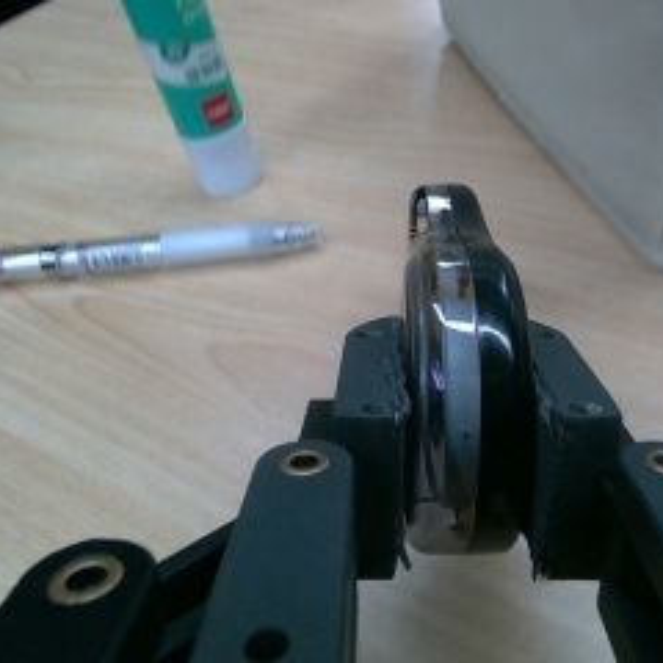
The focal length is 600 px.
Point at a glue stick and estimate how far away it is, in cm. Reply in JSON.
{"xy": [178, 48], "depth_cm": 18.7}
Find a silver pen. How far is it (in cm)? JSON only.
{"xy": [186, 247], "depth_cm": 19.9}
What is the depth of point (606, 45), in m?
0.153
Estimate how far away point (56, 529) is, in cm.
14.5
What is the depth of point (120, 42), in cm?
34.7
